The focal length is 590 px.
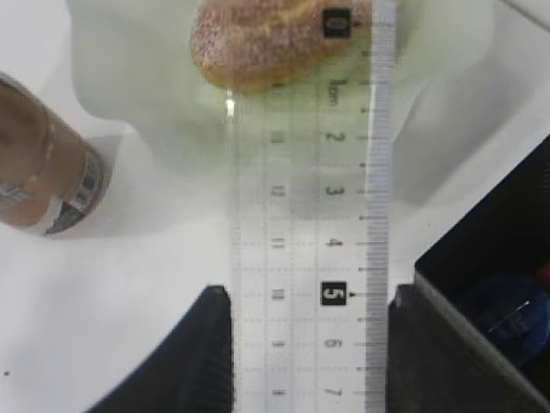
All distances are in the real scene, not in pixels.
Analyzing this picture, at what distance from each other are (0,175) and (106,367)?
0.104 meters

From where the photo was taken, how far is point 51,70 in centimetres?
37.2

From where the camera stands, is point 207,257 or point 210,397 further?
point 207,257

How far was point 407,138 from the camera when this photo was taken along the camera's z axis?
30.6 cm

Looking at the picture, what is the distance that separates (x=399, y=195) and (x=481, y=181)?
41 mm

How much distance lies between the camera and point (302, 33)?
0.275 m

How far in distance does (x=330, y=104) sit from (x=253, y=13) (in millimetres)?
182

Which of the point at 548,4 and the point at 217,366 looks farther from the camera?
the point at 548,4

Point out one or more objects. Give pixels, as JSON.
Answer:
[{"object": "clear ruler", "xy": [311, 202]}]

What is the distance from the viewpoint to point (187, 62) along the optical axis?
340 mm

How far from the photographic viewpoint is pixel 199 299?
0.114 metres

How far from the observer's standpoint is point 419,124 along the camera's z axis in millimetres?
307

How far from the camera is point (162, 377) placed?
0.284 feet

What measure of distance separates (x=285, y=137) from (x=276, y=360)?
45mm

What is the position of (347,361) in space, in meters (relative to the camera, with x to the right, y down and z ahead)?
(0.015, 0.031, 0.121)

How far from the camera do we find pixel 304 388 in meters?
0.123

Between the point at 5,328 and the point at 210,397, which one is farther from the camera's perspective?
the point at 5,328

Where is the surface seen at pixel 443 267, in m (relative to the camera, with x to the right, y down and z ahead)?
(0.055, 0.020, 0.191)
